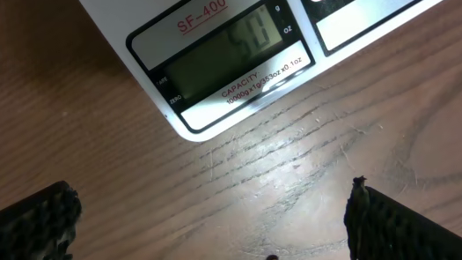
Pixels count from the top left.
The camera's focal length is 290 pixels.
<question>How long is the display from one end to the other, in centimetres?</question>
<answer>5.2 cm</answer>
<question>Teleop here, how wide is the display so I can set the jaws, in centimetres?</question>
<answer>2.1 cm</answer>
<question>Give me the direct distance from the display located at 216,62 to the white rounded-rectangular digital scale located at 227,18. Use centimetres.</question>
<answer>2.0 cm</answer>
